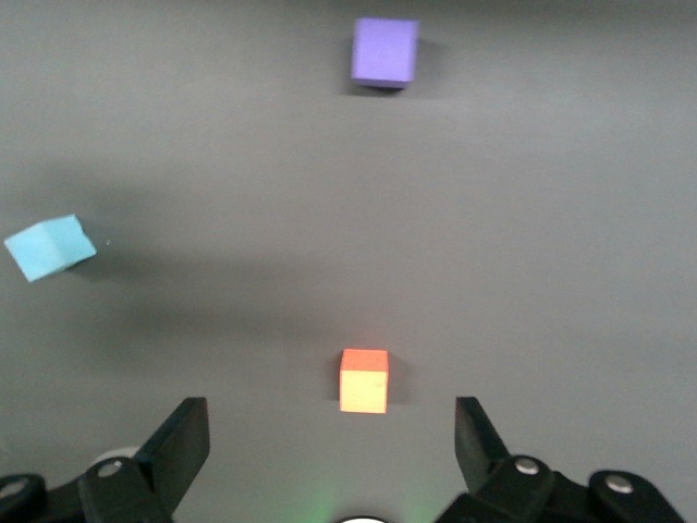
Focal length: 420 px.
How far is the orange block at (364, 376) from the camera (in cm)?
56.4
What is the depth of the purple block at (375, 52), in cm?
45.3
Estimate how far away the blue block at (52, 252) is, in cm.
51.2
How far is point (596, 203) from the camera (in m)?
0.537
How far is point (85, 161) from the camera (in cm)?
56.3
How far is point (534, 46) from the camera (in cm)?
49.6
